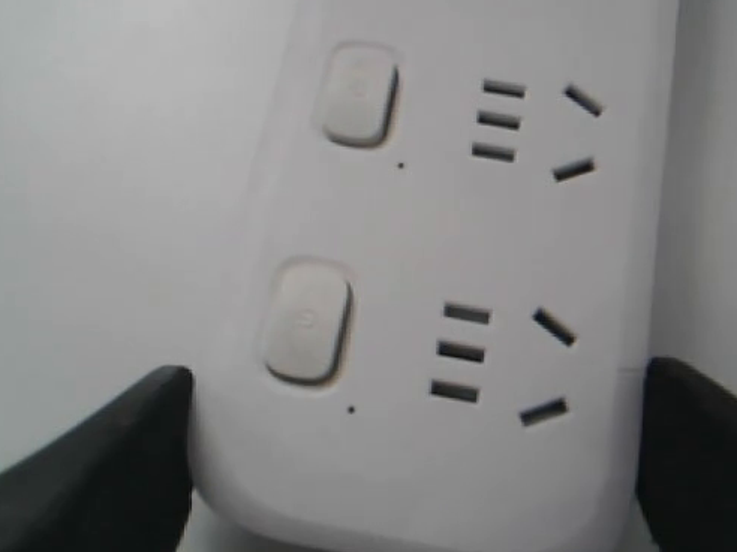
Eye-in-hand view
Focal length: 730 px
**Question:** What's the distance to the spot at (8, 492) from the camera position?
A. 42.3 centimeters
B. 8.2 centimeters
C. 14.2 centimeters
D. 24.5 centimeters
**Answer:** B.

**Question:** Camera-to-spot at (95, 20) range?
A. 16.7 centimeters
B. 34.0 centimeters
**Answer:** A.

**Question:** Find the distance between the spot at (99, 231) and the camera.
A. 9.4 centimeters
B. 41.7 centimeters
C. 15.4 centimeters
D. 25.4 centimeters
**Answer:** C.

**Question:** How far is the spot at (158, 413) from where the picture was taken?
A. 5.4 centimeters
B. 10.7 centimeters
**Answer:** B.

